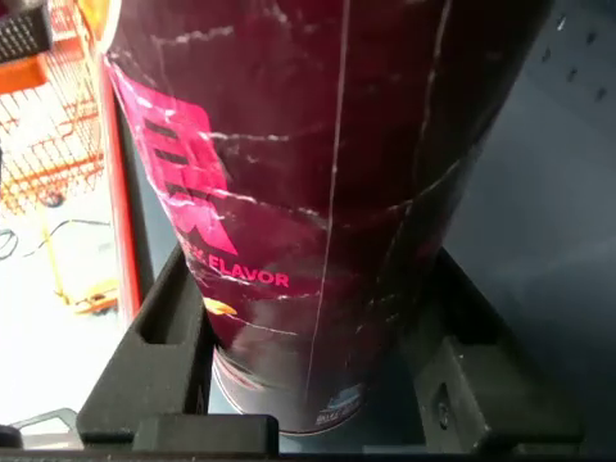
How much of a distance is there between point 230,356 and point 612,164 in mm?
275

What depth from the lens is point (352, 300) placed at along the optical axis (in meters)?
0.072

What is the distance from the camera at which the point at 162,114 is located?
0.160ft

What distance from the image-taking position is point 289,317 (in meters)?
0.075

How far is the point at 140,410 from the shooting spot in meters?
0.069

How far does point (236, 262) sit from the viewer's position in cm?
6.6

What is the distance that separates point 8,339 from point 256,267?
1.385 meters

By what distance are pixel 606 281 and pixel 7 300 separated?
145.1 centimetres

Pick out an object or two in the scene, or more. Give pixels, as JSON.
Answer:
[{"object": "orange wire cart", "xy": [35, 167]}]

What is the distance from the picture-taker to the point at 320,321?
76 mm

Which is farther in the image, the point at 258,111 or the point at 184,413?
the point at 184,413

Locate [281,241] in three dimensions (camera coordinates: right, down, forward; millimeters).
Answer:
(-4, 2, 60)

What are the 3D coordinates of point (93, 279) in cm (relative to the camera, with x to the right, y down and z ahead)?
(-62.5, 14.1, 119.2)

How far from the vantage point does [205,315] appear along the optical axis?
0.090m

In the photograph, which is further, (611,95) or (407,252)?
(611,95)

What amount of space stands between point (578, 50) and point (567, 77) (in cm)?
1.7

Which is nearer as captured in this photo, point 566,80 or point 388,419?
point 388,419

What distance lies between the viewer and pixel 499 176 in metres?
0.272
